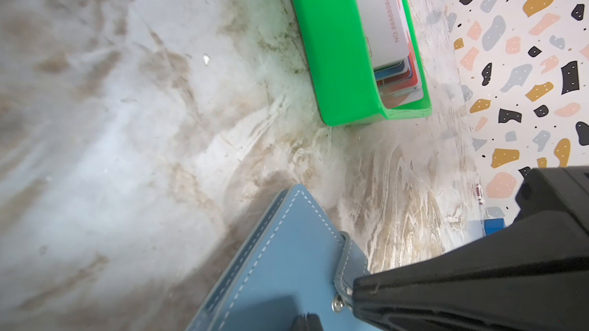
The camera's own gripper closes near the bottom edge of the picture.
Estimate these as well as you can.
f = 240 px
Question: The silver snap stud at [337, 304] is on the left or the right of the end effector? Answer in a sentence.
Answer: Relative to the end effector, the silver snap stud at [337, 304] falls on the right.

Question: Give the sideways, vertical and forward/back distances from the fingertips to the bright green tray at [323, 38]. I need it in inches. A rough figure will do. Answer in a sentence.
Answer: My fingers reach the bright green tray at [323, 38] once I move 0 in right, 4 in up and 4 in forward.

